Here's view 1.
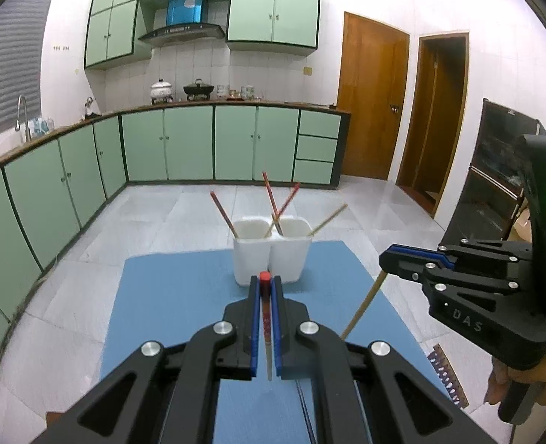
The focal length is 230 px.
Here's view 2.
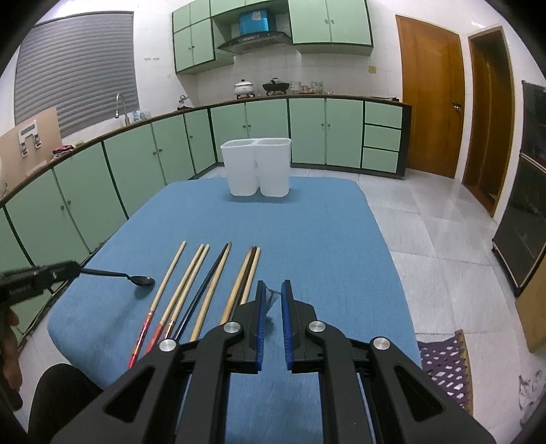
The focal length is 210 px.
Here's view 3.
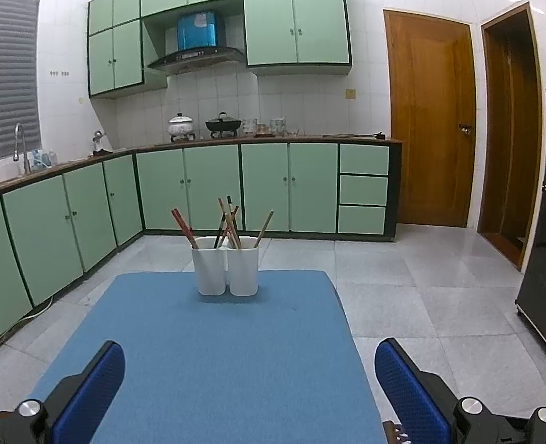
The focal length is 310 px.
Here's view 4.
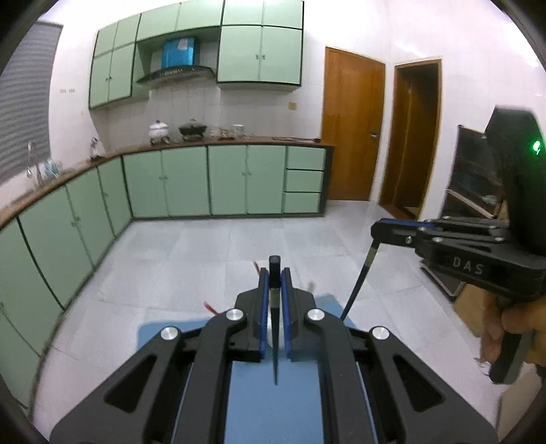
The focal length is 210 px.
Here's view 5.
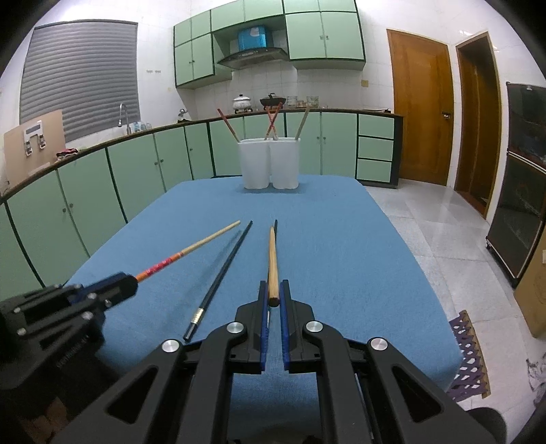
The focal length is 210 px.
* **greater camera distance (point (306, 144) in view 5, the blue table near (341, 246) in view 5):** point (306, 144) in view 5
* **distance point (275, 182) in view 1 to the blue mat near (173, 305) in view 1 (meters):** 1.90
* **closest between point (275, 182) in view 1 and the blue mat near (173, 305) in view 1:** blue mat near (173, 305) in view 1
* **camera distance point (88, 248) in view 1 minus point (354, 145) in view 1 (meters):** -1.41
